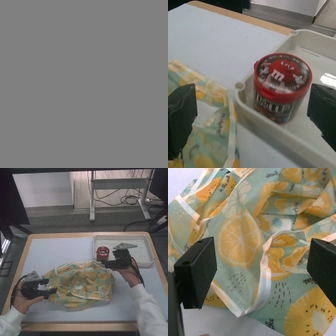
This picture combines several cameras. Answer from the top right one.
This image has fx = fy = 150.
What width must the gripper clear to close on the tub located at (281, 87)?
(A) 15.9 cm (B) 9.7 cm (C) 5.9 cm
(C)
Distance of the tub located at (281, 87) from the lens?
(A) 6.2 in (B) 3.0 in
(A)
